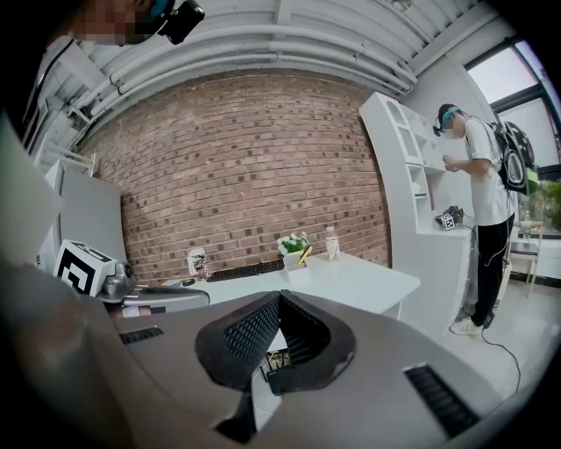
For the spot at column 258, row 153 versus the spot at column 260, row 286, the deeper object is the spot at column 258, row 153.
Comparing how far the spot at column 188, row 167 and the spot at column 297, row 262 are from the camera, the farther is the spot at column 188, row 167.
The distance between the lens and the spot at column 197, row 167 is 29.9 inches.
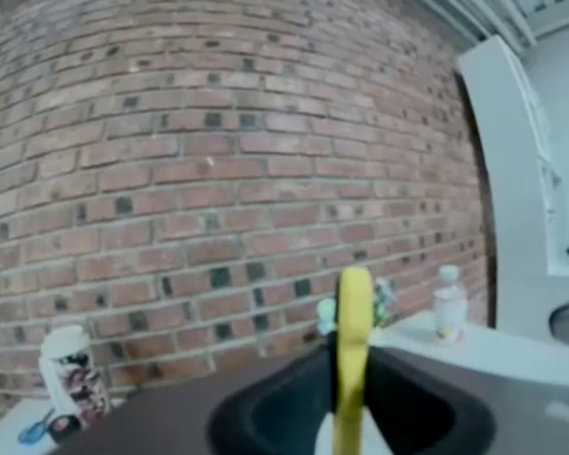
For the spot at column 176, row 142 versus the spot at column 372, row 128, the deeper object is the spot at column 372, row 128.
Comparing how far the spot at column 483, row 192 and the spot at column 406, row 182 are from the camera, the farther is the spot at column 483, row 192.
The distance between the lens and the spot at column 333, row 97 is 22.1 inches.
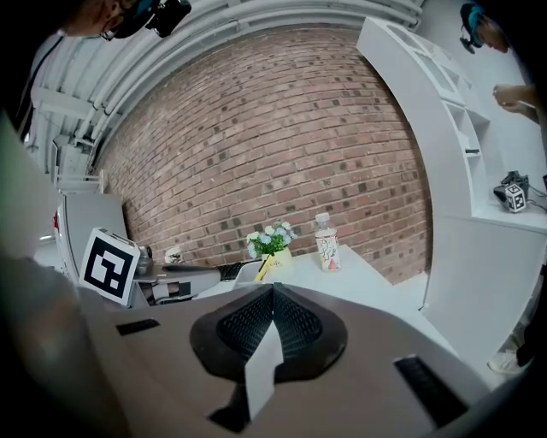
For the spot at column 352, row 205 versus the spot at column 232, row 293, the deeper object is the spot at column 352, row 205.
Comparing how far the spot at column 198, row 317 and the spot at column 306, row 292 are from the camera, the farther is the spot at column 306, row 292.
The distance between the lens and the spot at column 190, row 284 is 5.8 inches.
